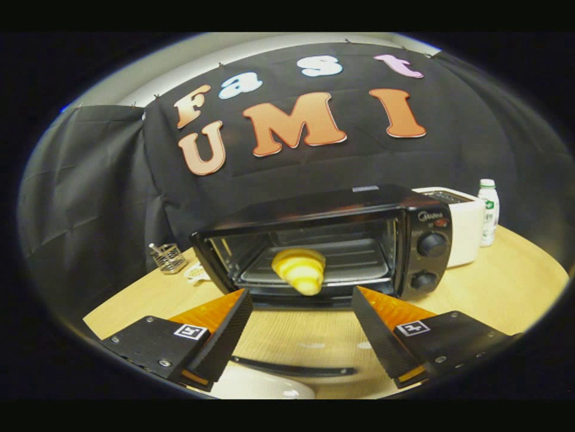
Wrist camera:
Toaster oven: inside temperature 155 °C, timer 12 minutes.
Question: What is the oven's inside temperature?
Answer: 155 °C

Question: What distance separates the white toaster at (466,225) from the camera? A rough figure will do. Answer in a sentence.
Answer: The depth is 231 mm.

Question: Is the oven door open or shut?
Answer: Open

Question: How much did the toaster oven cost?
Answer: The photo doesn't show the oven's price, so I can't tell.

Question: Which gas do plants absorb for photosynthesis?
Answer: Carbon dioxide

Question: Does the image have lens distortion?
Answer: Yes, it has a strong fisheye curve with dark corners.

